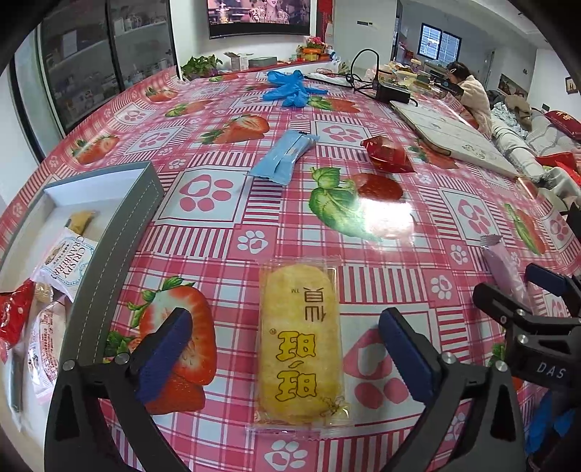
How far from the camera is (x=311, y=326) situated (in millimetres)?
95

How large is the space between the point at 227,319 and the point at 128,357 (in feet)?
0.191

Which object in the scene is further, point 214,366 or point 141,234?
point 141,234

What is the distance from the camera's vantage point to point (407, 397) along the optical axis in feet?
0.272

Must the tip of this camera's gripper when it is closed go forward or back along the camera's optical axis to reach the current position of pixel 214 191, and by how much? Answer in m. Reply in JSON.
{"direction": "forward", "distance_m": 0.039}

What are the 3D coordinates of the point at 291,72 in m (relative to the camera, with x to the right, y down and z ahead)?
(0.072, -2.110, 2.071)

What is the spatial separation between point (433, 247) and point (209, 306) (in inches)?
6.09

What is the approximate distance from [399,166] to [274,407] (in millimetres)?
193

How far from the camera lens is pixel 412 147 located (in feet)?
0.741

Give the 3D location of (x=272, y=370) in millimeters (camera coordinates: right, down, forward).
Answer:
(-5, 52, 84)

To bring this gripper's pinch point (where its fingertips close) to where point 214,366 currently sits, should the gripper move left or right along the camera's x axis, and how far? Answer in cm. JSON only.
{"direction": "left", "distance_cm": 3.5}

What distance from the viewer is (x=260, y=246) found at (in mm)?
138

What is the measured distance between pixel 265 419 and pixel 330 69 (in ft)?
12.250

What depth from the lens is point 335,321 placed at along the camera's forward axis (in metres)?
0.099

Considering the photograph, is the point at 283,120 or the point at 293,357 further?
the point at 283,120

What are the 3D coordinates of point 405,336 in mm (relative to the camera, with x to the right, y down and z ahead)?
(50, 37, 78)

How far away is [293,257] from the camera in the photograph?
0.133 m

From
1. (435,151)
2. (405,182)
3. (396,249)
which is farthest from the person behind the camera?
(435,151)

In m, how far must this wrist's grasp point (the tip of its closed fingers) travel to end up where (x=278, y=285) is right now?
0.028

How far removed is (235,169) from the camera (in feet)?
0.610

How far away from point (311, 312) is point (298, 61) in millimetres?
3085

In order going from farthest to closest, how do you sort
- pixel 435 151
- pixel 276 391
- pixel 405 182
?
pixel 435 151
pixel 405 182
pixel 276 391

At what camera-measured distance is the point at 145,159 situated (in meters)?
0.207

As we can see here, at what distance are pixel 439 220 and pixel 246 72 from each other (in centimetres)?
227.3

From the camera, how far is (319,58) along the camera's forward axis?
7.742ft

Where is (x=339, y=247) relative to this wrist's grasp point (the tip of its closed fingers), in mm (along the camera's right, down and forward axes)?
(34, -35, 6)

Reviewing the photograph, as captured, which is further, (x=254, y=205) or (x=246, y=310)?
(x=254, y=205)
